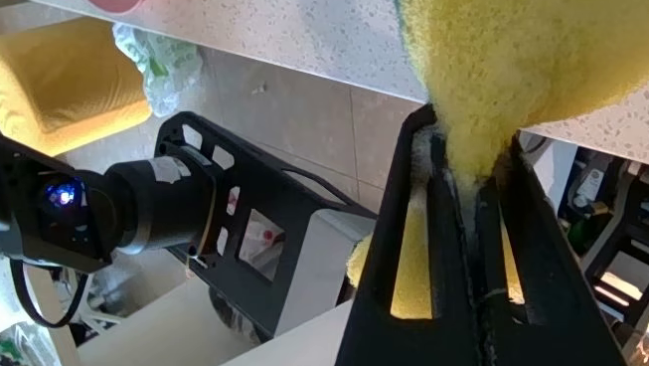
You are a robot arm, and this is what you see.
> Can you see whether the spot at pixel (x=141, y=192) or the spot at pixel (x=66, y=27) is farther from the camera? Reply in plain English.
Between the spot at pixel (x=141, y=192) and the spot at pixel (x=66, y=27), the one lying at greater depth is the spot at pixel (x=66, y=27).
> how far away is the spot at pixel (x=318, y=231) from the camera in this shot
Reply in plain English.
From where the picture was taken, the spot at pixel (x=318, y=231) is about 56.9 cm away.
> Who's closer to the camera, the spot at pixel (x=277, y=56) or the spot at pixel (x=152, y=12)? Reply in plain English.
Of the spot at pixel (x=277, y=56) and the spot at pixel (x=152, y=12), the camera is closer to the spot at pixel (x=277, y=56).
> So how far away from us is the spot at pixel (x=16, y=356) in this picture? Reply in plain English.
Looking through the camera, the spot at pixel (x=16, y=356) is about 164.3 cm away.
